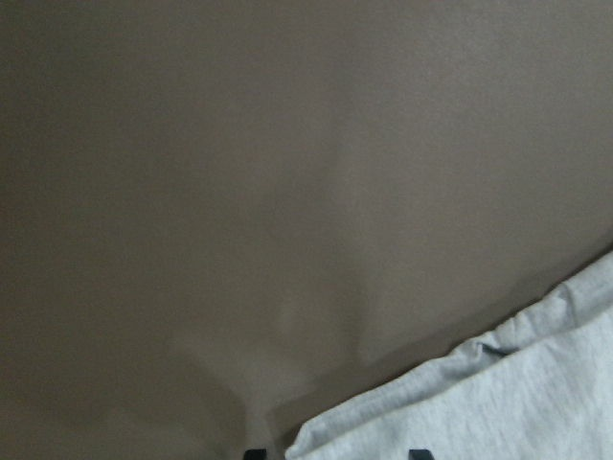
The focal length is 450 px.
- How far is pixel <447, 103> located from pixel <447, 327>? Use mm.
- Around 89 millimeters, point to point.
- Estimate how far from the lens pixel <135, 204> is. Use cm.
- Pixel <135, 204> sits about 14.5 centimeters away.
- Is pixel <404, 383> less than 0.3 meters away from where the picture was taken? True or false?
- true
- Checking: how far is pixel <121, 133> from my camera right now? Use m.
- Looks like 0.142 meters.
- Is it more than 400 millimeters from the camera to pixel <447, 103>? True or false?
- false
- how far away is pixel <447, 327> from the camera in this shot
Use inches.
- 7.1 inches from the camera.
